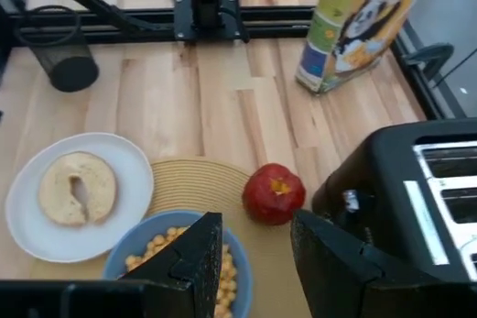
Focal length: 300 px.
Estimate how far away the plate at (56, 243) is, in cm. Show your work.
Real size ≈ 19.0 cm
Edge pixels: (24, 249), (133, 144)
Size in the image = √((133 − 24)² + (249 − 144)²) = 151 px
Distance = focal length × real size ÷ size in the image = 300 × 19.0 ÷ 151 = 37.7 cm
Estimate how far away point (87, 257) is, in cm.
35.6
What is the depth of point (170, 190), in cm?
42.1
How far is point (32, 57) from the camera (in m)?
0.530
